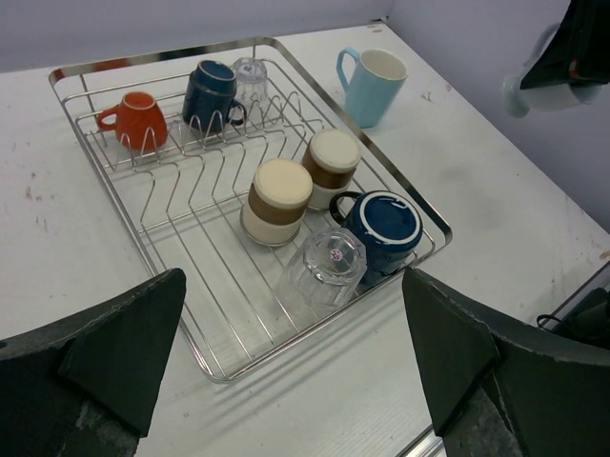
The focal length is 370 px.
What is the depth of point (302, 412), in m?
0.385
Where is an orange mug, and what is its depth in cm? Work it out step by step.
Pixel: (138, 126)
Edges: (117, 139), (159, 108)
Size in pixels = √((159 - 117)² + (139 - 108)²) = 52 px
Physical size ≈ 6.8 cm
Distance = focal length × physical size / size in pixels = 370 × 6.8 / 52 = 48.4 cm
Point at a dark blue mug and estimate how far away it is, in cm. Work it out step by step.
Pixel: (382, 218)
Edges: (366, 193), (397, 271)
Size in pixels = √((397 - 366)² + (271 - 193)²) = 84 px
Physical size ≈ 9.6 cm
Distance = focal length × physical size / size in pixels = 370 × 9.6 / 84 = 42.3 cm
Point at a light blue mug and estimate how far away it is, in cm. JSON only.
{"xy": [379, 73], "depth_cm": 62.4}
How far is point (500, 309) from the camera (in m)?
0.520
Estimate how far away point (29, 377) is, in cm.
6.7
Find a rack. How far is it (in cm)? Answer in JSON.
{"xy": [178, 194], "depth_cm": 48.8}
